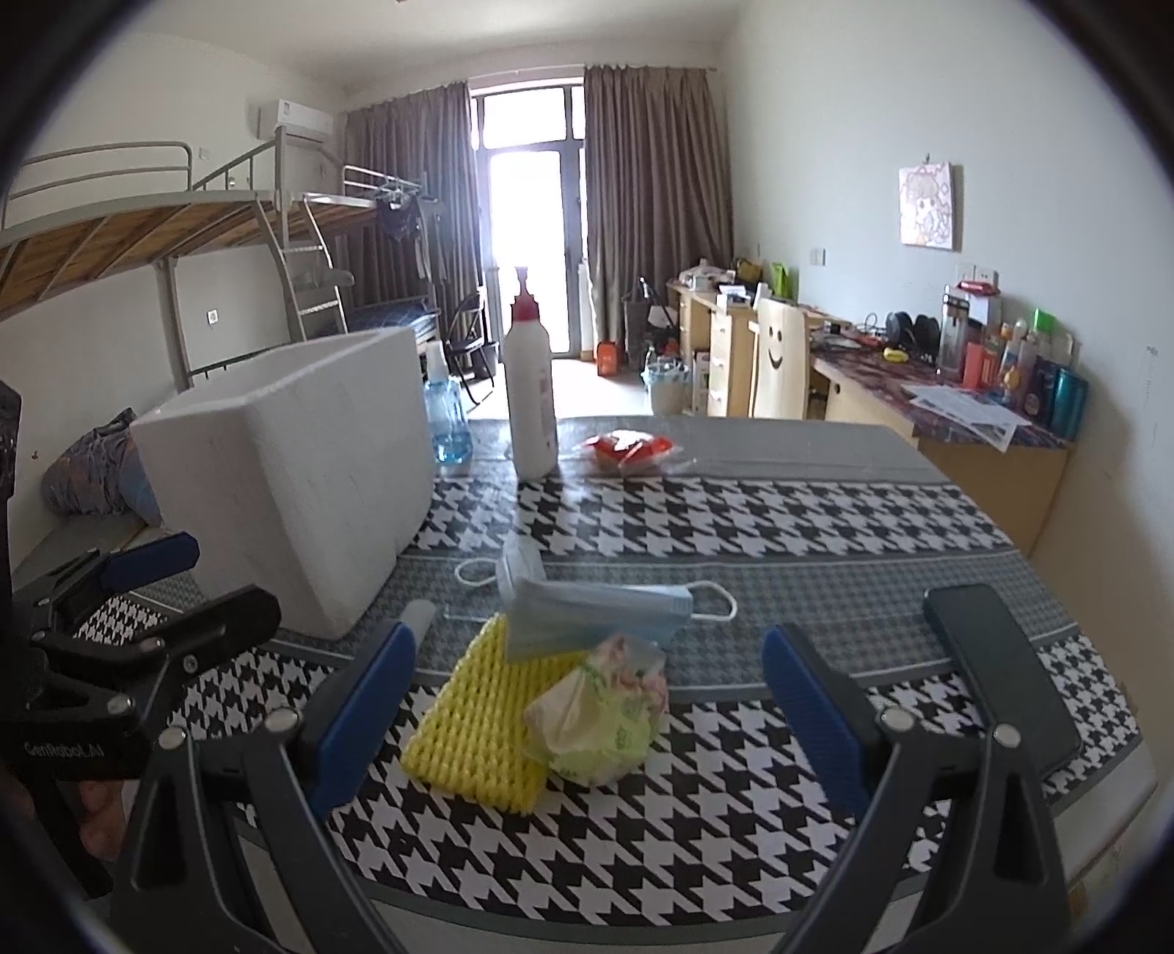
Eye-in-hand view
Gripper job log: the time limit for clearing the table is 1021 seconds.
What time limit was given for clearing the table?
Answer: 1021 seconds
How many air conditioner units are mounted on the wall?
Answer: Just one
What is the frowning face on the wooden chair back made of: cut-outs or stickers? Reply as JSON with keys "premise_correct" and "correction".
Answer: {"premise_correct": false, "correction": "The face on the chair back is smiling, not frowning."}
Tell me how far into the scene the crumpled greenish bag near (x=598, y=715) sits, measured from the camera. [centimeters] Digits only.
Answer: 17.3
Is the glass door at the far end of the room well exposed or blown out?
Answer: Blown out to white
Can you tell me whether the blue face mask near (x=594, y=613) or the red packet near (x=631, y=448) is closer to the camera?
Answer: blue face mask
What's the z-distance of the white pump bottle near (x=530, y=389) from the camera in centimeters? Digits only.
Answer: 37.3
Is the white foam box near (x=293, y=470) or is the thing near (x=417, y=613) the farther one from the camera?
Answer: thing near (x=417, y=613)
